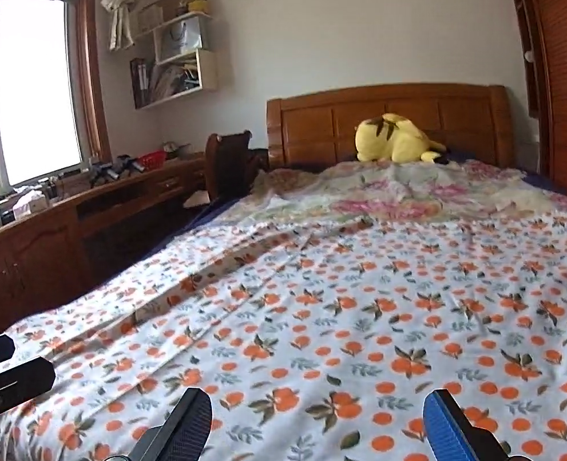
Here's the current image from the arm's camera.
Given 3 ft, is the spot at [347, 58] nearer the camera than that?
no
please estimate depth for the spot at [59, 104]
approx. 6.1 ft
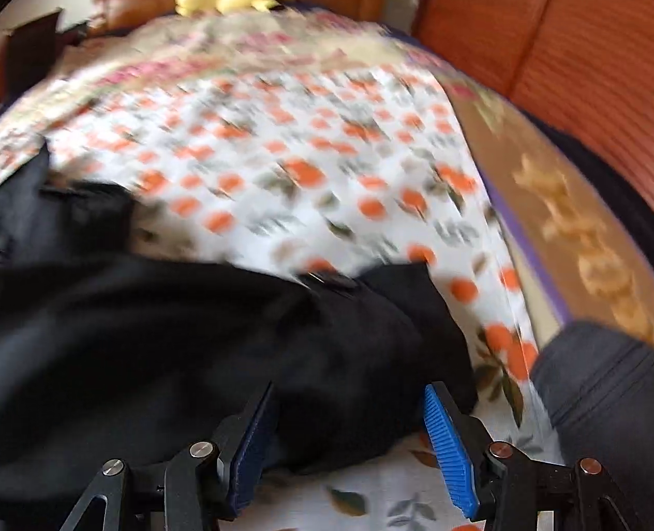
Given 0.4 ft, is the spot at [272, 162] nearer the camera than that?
no
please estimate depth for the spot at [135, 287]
approx. 0.4 ft
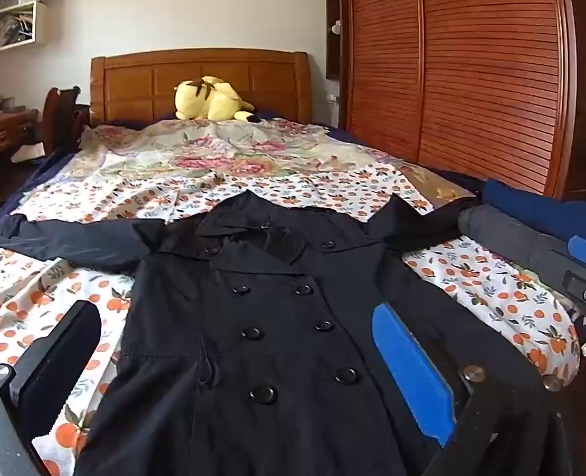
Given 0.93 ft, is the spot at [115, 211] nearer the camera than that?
no
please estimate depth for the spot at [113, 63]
approx. 5.2 ft
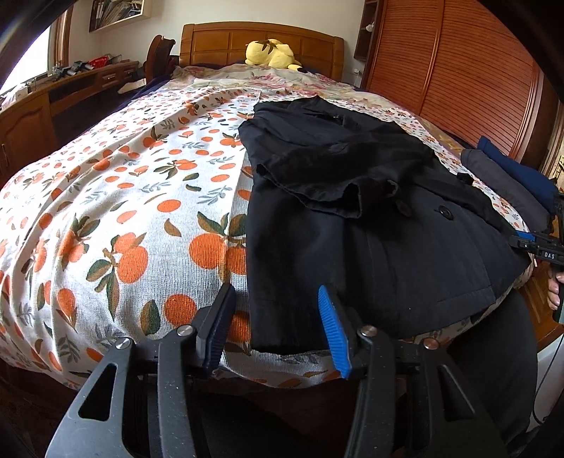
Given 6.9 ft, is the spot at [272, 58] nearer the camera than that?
yes
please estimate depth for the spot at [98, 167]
approx. 0.7 ft
